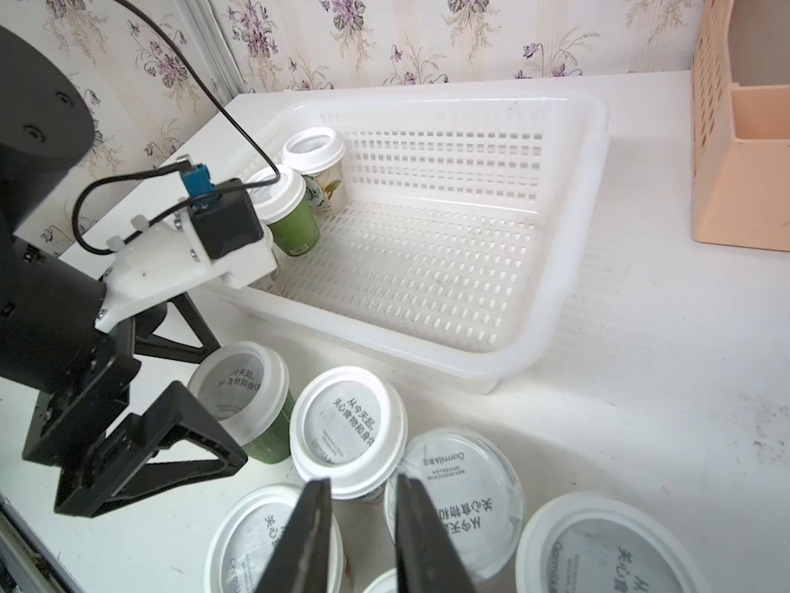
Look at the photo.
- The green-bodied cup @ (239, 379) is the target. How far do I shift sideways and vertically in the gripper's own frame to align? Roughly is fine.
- left 9 cm / down 11 cm
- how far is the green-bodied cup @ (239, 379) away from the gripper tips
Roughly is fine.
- 21 cm
